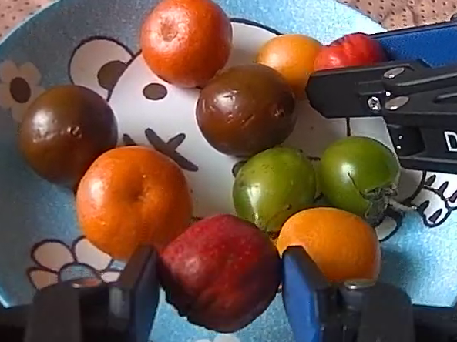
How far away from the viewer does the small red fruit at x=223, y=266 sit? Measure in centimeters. 14.2
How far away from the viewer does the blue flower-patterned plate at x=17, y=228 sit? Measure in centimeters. 18.7
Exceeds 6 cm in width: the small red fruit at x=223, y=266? No
